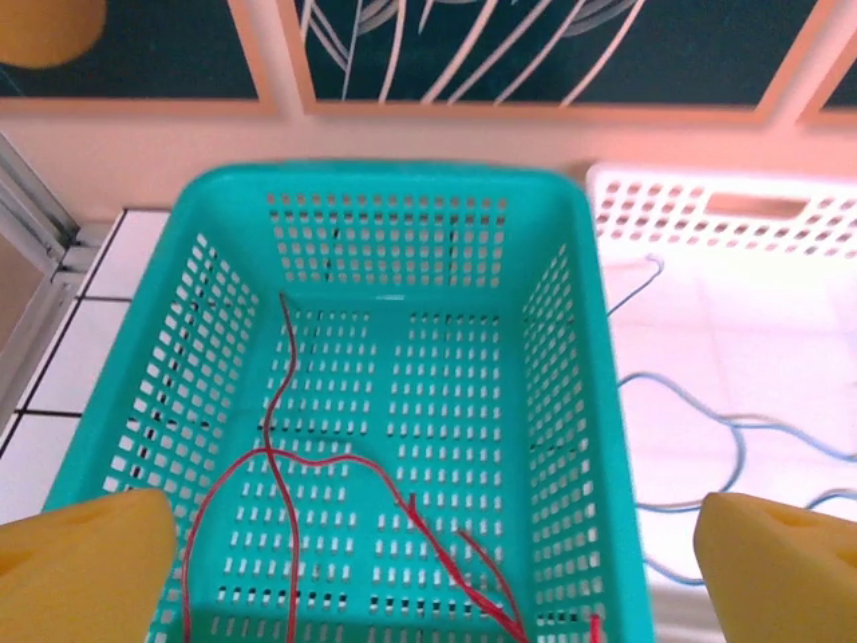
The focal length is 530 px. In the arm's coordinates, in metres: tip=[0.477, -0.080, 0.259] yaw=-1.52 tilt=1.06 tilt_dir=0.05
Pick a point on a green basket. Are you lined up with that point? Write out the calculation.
Green basket: pixel (402, 201)
Spot straight below the gripper: (428, 632)
Error right in the image ≈ -0.019 m
Error up in the image ≈ 0.246 m
Image right, in the arm's axes = (cos(yaw), sin(yaw)) = (cos(-1.52), sin(-1.52)) = (0.051, -0.999)
Image up, in the arm's axes = (-sin(yaw), cos(yaw)) = (0.999, 0.051)
Move = error right × image right + error up × image up = -0.019 × (0.051, -0.999) + 0.246 × (0.999, 0.051) = (0.245, 0.032) m
New position = tip + move = (0.477, -0.080) + (0.245, 0.032) = (0.722, -0.048) m
Length of the move = √(0.245² + 0.032²) = 0.247 m
Lined up (within 0.02 m)? 0.247 ≥ 0.02, so no
